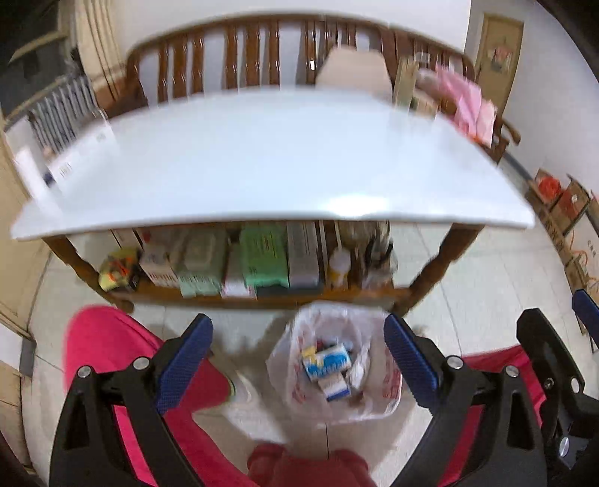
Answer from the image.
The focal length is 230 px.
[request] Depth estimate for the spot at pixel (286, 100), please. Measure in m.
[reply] around 0.413 metres
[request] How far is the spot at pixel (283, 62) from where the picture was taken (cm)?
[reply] around 103.7 centimetres
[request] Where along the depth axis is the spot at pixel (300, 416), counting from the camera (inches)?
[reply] around 13.1 inches
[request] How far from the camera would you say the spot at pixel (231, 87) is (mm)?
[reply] around 1068 millimetres
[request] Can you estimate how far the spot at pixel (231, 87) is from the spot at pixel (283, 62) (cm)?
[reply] around 34.6 centimetres
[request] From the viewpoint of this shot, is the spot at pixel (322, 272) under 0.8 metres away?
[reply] yes
